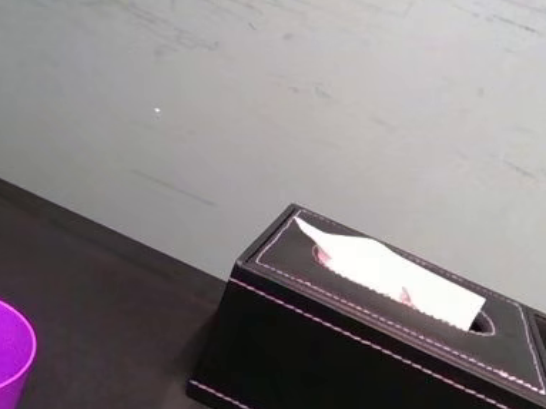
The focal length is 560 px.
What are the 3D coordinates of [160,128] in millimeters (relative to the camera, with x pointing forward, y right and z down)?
(730, -146, -96)

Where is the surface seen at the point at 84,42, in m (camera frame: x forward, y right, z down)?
(0.727, -0.242, -0.208)

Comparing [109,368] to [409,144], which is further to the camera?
[409,144]

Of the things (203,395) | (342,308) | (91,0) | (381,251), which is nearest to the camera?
(342,308)

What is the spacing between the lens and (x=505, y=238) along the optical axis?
0.655 metres

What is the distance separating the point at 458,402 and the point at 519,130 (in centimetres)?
42.0

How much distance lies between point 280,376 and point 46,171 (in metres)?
0.606

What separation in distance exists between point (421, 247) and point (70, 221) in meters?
0.410

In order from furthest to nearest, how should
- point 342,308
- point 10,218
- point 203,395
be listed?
1. point 10,218
2. point 203,395
3. point 342,308

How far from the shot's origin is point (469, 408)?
0.927 feet

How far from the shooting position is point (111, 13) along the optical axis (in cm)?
70.9

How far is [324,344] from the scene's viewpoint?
29.3cm

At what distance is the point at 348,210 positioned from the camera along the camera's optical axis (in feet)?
2.273

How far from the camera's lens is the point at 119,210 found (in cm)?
77.7

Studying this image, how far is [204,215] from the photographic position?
74.6cm

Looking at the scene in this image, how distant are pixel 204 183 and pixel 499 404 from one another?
1.687ft

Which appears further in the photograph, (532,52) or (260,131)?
(260,131)

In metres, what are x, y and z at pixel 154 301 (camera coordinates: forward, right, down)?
(0.404, -0.087, 0.072)

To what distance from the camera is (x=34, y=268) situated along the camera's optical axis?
38.9cm

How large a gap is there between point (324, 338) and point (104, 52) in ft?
1.843

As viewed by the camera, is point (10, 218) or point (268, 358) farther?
point (10, 218)

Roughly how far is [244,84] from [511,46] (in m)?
0.287

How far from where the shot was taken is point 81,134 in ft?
2.504
